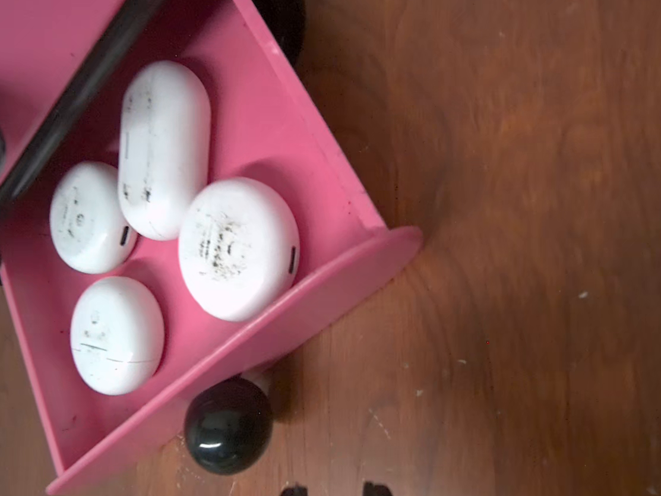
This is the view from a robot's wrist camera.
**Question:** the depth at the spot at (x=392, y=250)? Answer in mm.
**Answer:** ~114 mm

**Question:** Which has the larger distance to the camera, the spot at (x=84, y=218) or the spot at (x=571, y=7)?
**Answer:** the spot at (x=84, y=218)

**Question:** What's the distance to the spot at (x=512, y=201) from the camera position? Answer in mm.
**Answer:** ~122 mm

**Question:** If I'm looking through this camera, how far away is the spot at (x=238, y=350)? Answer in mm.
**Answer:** ~124 mm

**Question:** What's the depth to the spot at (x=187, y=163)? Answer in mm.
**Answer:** ~159 mm

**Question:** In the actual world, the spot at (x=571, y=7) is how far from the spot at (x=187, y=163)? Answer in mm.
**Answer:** ~136 mm

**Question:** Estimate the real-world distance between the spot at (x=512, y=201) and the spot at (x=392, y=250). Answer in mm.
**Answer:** ~41 mm

